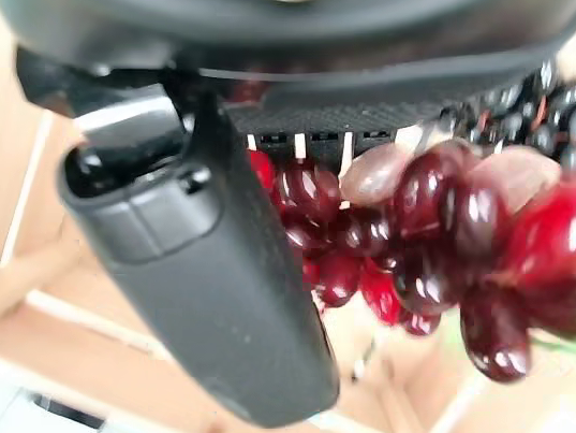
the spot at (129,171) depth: 5.3 centimetres
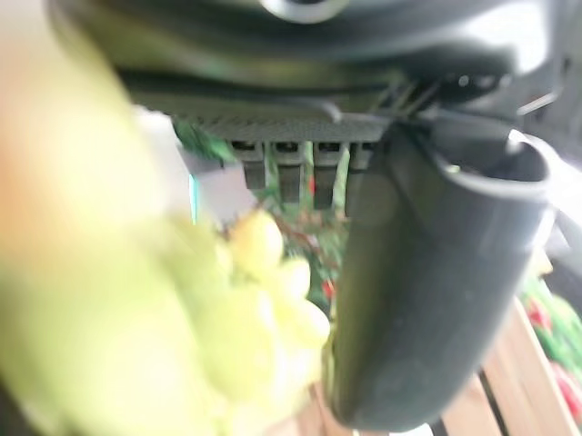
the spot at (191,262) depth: 7.1 centimetres
